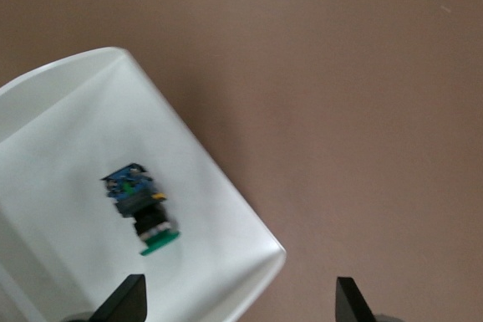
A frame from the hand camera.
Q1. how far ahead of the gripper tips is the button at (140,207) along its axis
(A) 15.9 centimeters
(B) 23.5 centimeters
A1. (A) 15.9 centimeters

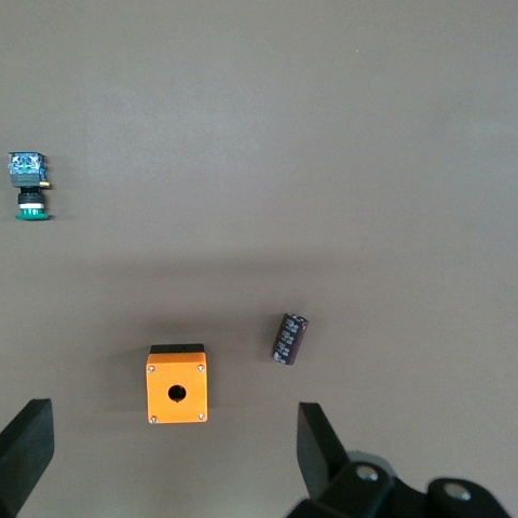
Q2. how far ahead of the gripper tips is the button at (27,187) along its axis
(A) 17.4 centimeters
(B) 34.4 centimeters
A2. (B) 34.4 centimeters

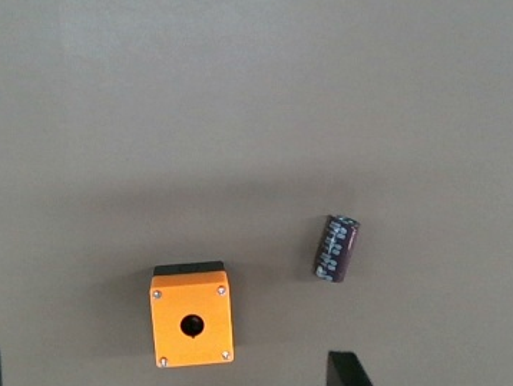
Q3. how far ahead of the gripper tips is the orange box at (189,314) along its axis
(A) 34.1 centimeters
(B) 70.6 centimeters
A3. (A) 34.1 centimeters

